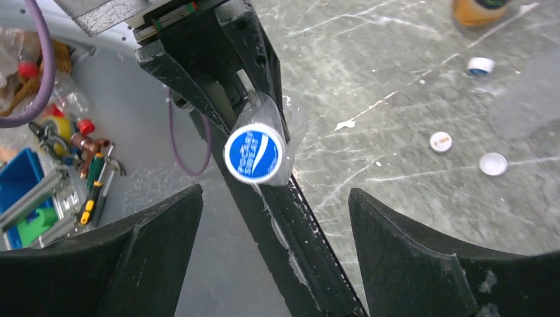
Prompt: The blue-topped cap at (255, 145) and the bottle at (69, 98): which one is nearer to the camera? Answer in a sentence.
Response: Of the blue-topped cap at (255, 145) and the bottle at (69, 98), the one in front from the camera's view is the blue-topped cap.

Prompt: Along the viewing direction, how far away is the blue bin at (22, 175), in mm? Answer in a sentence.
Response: In this image, the depth of the blue bin at (22, 175) is roughly 788 mm.

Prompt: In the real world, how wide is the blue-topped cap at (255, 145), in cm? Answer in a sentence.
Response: The breadth of the blue-topped cap at (255, 145) is about 3.0 cm.

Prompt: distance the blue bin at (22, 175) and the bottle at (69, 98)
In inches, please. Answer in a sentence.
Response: The bottle at (69, 98) lies at a distance from the blue bin at (22, 175) of about 11.8 in.

